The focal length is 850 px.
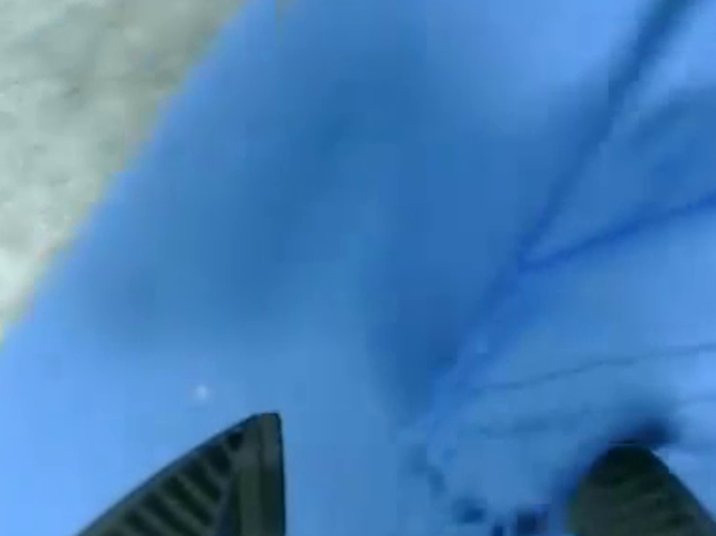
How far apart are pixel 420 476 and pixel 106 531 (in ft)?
0.187

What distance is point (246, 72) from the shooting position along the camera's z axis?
145 millimetres

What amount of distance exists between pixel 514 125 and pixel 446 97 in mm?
11

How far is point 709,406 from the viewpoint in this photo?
0.413 ft

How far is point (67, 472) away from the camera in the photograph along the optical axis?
0.509 ft

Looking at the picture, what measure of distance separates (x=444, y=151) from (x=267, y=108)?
0.032 metres

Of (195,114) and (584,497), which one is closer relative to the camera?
(584,497)

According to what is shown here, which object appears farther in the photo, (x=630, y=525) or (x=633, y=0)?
(x=633, y=0)

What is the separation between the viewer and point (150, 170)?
0.149 m

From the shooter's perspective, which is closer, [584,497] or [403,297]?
[584,497]

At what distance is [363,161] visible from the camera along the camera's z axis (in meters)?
0.138

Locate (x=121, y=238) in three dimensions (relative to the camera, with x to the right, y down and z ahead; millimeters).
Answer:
(-42, -5, 150)

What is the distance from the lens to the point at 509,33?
0.132 m

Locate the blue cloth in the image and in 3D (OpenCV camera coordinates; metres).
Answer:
(488, 123), at (0.020, -0.022, 0.134)

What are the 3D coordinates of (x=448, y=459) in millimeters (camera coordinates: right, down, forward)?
(15, 31, 138)

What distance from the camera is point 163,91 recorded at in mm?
147

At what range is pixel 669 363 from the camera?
0.126m

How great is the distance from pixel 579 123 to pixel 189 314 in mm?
73
